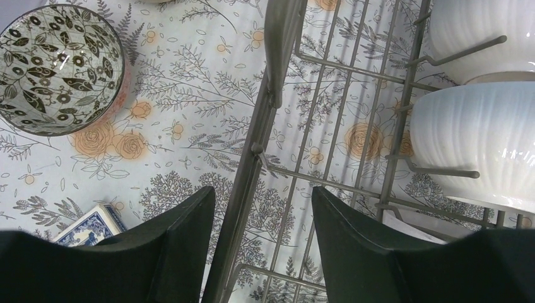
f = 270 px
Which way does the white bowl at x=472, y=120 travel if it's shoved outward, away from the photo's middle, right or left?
right
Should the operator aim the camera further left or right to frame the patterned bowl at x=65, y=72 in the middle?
left
